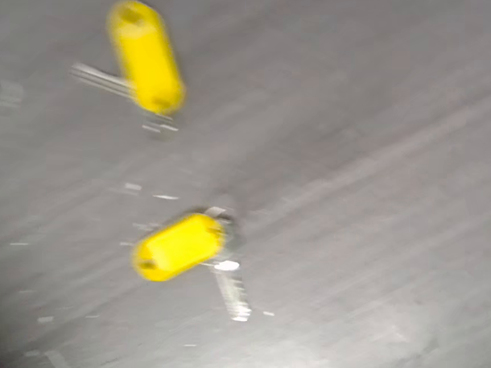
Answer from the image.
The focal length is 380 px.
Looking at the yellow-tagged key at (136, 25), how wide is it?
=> approx. 2.5 cm
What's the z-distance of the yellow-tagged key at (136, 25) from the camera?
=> approx. 18.5 cm
